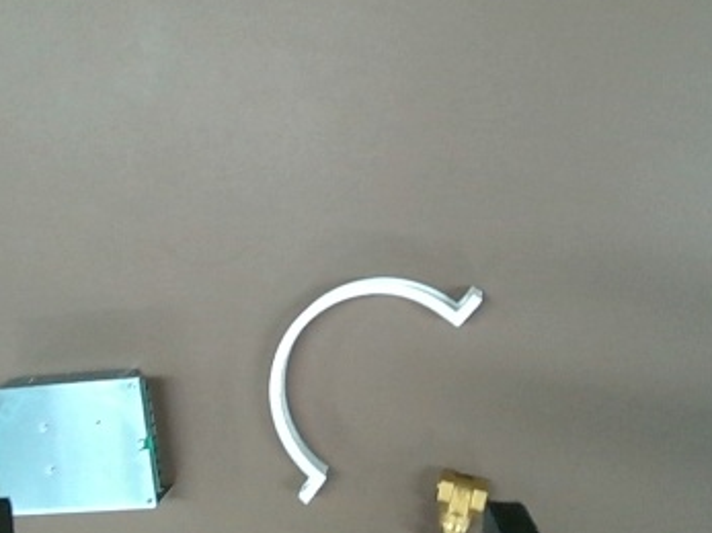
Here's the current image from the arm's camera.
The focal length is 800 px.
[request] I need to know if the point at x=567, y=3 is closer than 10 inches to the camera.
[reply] no
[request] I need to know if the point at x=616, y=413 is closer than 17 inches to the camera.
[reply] no
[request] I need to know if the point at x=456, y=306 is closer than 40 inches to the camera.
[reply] yes
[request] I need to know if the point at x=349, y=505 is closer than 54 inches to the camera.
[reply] yes
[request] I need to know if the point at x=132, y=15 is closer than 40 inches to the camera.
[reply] yes
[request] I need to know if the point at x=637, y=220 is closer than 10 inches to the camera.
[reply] no
